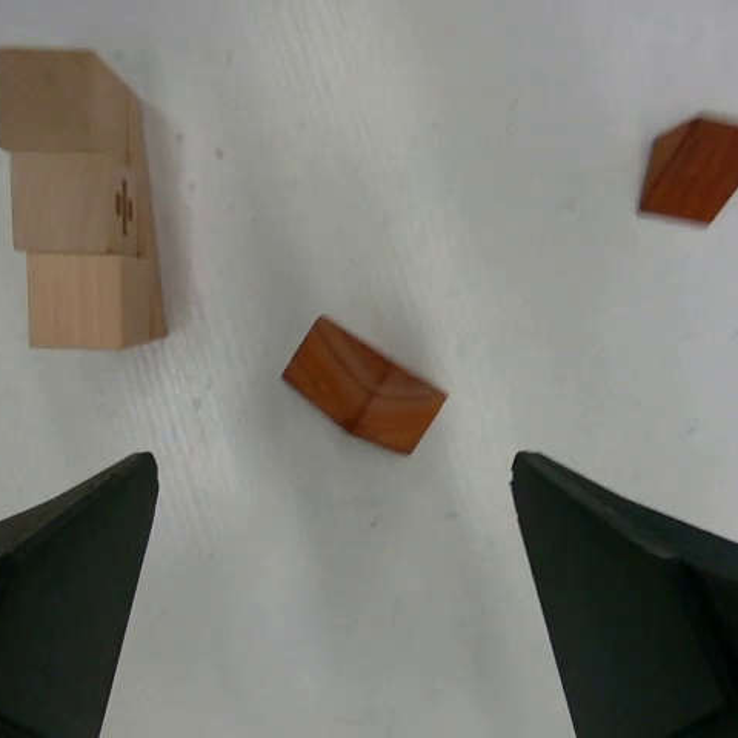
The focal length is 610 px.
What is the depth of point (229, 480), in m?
0.235
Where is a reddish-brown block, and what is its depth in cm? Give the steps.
Pixel: (704, 157)
Edges: (698, 222), (719, 120)
Apparent span = sqrt((719 - 698)^2 + (222 - 120)^2) = 104 px
Actual span ≈ 3.6 cm
Distance = focal length * actual span / apparent span = 610 * 3.6 / 104 = 21.1 cm
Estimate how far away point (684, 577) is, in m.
0.076
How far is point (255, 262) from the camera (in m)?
0.225
